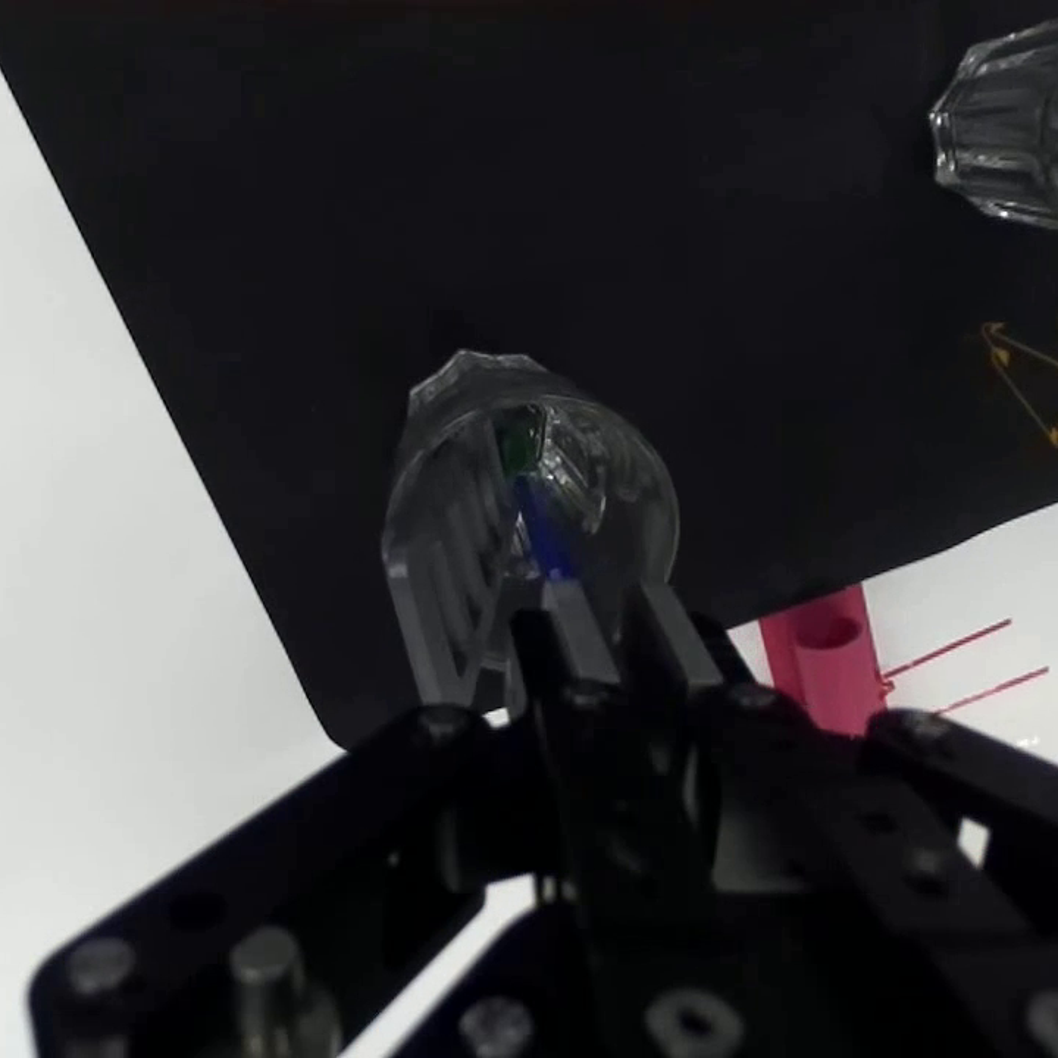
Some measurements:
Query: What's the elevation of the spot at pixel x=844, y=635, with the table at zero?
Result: Around 1.7 centimetres
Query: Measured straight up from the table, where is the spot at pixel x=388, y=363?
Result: Around 0.0 centimetres
